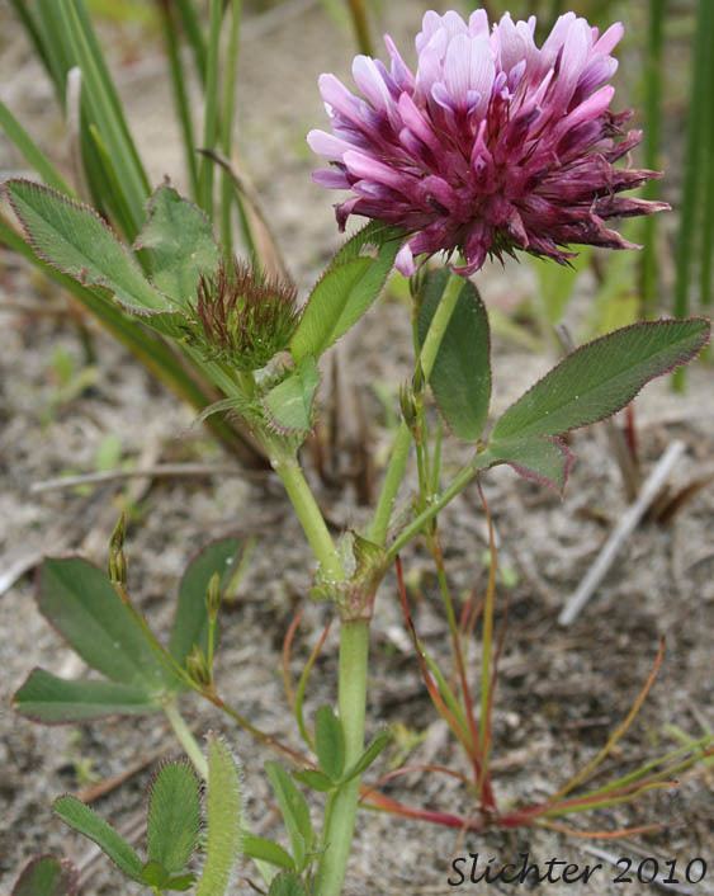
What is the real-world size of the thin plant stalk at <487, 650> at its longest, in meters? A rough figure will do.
The longest visible dimension of the thin plant stalk at <487, 650> is 0.03 metres.
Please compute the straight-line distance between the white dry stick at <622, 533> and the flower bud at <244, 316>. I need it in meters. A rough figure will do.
The 3D distance between the white dry stick at <622, 533> and the flower bud at <244, 316> comes to 0.07 metres.
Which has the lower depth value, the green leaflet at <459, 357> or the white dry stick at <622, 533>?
In this photo, of the green leaflet at <459, 357> and the white dry stick at <622, 533>, the one closer to the camera is the green leaflet.
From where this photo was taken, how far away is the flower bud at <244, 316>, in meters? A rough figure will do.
The flower bud at <244, 316> appears at a camera distance of 0.14 metres.
